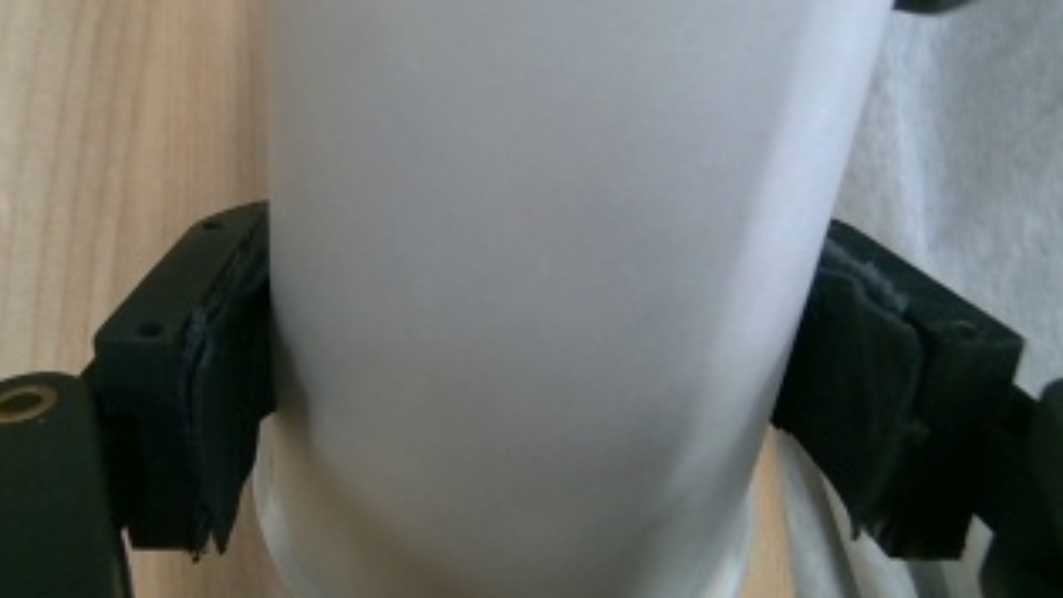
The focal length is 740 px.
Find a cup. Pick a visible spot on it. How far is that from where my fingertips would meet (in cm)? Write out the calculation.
Where the fingertips would meet: pixel (501, 292), depth ≈ 11.4 cm
Cup: pixel (534, 258), depth ≈ 6.3 cm
Ahead = object depth − fingertip depth = 6.3 − 11.4 = -5.1 cm
Right of the fingertips ≈ -0.1 cm
Down from the fingertips ≈ -0.6 cm
Straight-line distance = √(ahead² + right² + down²) = √((-5.1)² + (-0.1)² + (-0.6)²) = 5.1 cm
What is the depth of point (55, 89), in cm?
14.7
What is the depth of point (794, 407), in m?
0.087
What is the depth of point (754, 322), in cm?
6.9
